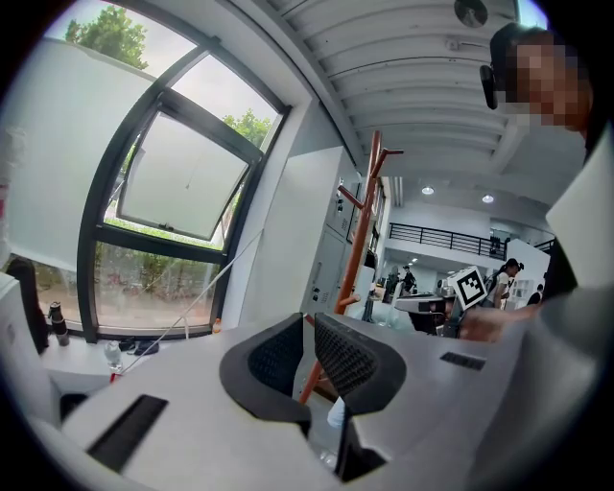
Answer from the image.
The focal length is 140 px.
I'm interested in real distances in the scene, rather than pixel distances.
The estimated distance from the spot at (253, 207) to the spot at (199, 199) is 456mm.
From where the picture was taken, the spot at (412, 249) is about 6172mm away.
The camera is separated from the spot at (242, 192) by 1043mm.
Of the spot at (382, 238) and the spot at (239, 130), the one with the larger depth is the spot at (382, 238).
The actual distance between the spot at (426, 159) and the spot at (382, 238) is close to 4935mm.
